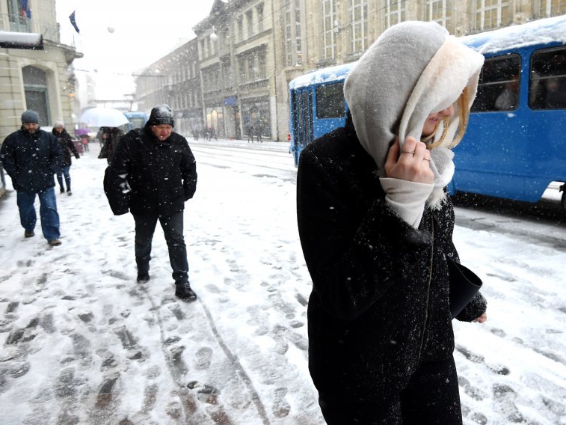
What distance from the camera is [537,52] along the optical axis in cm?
707

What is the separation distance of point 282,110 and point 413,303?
33871 mm

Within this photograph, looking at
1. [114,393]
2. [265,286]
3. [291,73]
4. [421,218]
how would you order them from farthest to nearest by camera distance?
1. [291,73]
2. [265,286]
3. [114,393]
4. [421,218]

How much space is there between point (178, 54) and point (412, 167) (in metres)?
67.5

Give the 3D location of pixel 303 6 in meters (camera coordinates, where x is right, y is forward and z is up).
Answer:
(1.50, 31.65, 14.80)

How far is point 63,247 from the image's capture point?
6.56 meters

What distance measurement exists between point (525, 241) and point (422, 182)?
19.0ft

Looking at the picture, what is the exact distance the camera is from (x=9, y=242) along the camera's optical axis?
274 inches

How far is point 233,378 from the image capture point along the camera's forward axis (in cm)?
305

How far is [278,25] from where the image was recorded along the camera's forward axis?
34529 mm

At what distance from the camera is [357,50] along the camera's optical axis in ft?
90.5

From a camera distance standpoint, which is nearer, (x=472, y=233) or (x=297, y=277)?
(x=297, y=277)

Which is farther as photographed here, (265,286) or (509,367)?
(265,286)

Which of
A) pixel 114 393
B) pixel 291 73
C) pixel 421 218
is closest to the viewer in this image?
pixel 421 218

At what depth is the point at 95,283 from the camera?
16.4 feet

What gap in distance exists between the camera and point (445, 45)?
1233 millimetres

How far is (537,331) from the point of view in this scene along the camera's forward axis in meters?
3.55

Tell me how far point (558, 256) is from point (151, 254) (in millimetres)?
5230

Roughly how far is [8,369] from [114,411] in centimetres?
110

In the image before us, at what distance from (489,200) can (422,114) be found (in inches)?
360

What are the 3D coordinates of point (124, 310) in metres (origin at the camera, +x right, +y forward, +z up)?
(-1.54, 4.25, -0.95)

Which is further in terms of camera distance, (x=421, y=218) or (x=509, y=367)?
(x=509, y=367)

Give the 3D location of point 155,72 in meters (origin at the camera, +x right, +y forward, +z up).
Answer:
(-22.61, 77.53, 24.65)
